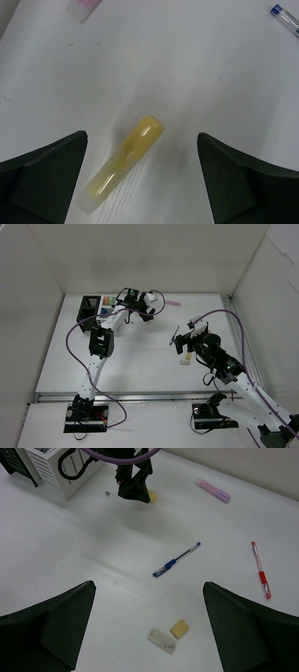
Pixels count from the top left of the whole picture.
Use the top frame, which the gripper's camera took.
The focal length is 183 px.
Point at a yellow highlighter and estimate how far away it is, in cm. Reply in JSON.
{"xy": [123, 165], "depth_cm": 18.0}
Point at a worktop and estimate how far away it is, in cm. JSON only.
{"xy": [210, 70], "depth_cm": 19.3}
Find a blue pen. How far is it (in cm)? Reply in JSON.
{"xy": [286, 17], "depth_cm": 19.0}
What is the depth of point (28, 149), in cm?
20.4
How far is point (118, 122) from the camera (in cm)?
19.7
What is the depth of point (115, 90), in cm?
20.1
